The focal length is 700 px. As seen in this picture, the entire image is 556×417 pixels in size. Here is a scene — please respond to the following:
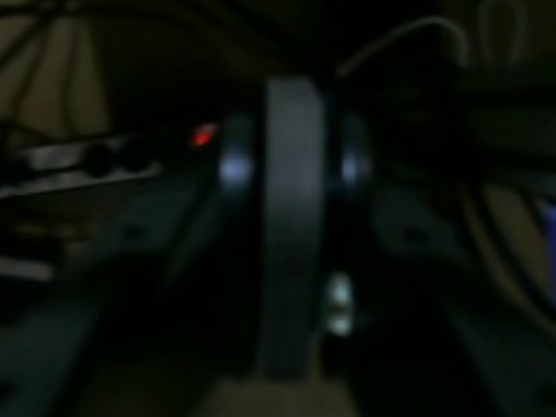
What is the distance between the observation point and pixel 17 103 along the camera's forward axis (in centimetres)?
39.8

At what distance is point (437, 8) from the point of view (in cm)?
39.3

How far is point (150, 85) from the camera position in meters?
0.396

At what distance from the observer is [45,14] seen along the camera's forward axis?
392 millimetres

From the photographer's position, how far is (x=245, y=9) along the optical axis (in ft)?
1.289
